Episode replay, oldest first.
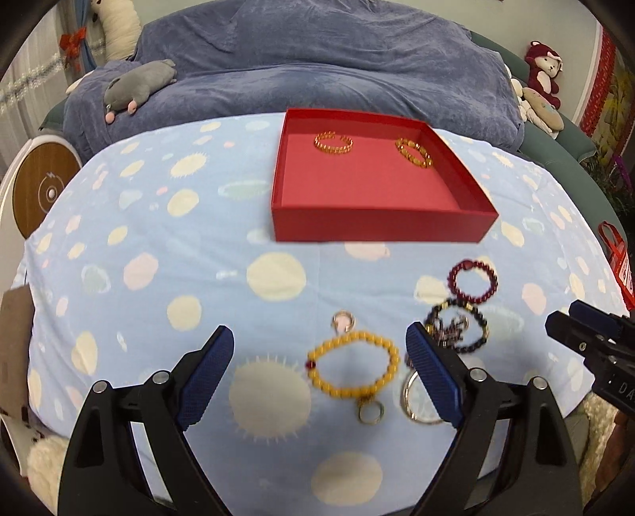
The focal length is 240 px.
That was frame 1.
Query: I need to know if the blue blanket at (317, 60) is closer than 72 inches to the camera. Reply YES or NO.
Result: YES
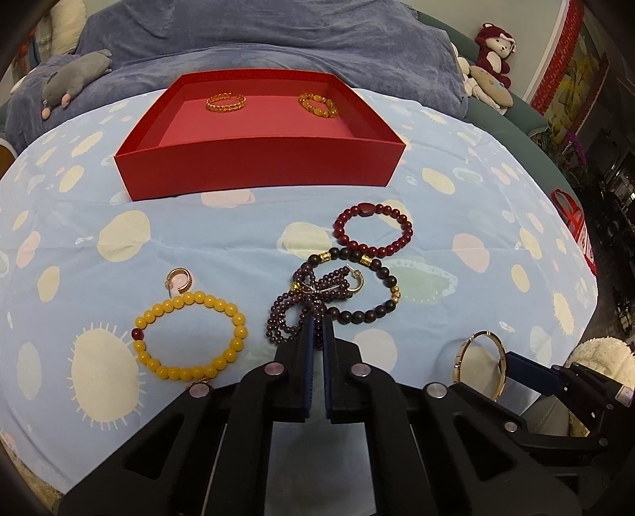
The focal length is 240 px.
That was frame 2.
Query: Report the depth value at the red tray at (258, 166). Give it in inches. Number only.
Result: 6.9
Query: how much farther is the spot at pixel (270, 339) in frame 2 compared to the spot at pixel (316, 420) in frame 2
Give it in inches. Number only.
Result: 0.8
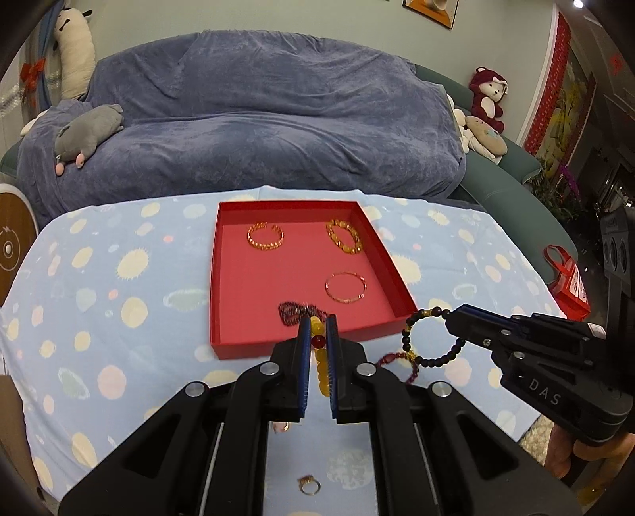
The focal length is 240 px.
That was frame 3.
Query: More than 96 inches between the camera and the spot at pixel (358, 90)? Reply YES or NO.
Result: NO
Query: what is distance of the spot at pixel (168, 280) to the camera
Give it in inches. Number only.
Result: 11.9
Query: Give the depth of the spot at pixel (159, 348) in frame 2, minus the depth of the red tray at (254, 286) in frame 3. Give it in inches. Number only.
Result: -8.4
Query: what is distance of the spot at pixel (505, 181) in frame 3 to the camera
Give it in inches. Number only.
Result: 42.0
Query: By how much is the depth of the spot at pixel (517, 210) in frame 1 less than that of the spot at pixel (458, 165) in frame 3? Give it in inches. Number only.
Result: 31.8
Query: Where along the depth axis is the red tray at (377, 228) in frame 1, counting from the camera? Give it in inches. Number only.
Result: 8.8
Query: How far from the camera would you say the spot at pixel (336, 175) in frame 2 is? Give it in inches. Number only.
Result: 7.9
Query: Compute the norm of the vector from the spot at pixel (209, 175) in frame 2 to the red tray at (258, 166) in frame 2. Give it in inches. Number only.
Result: 1.6
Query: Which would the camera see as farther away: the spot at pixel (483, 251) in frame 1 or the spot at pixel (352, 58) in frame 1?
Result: spot at pixel (352, 58) in frame 1
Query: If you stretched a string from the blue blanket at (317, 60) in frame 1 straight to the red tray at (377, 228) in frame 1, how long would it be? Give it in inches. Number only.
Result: 45.2
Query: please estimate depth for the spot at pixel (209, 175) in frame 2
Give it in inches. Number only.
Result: 6.7
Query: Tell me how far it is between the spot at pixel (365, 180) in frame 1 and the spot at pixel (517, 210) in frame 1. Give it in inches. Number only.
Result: 10.8
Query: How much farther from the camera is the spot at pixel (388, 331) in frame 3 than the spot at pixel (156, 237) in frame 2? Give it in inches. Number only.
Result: 5.5
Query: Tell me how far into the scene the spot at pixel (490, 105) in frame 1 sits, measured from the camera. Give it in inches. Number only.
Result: 32.9
